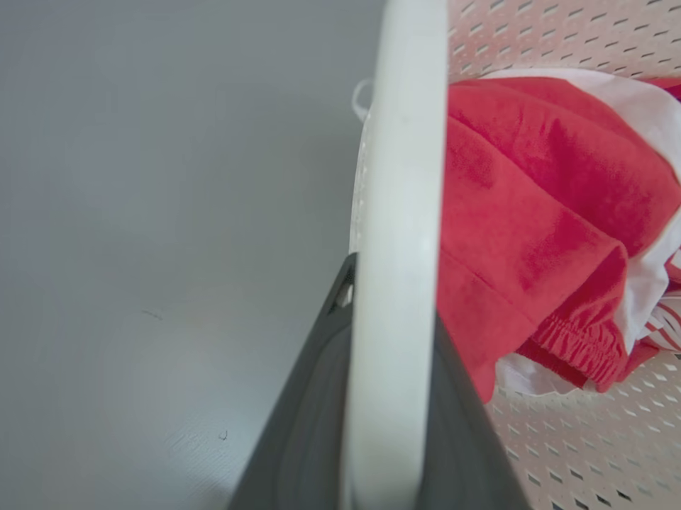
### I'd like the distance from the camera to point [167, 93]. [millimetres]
232 millimetres

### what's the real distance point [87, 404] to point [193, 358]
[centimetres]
7.5 centimetres

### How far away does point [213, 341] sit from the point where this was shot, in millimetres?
246 millimetres

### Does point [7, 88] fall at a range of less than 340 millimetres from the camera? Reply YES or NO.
YES

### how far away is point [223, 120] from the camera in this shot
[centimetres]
23.6 centimetres

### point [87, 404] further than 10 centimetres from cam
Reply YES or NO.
YES

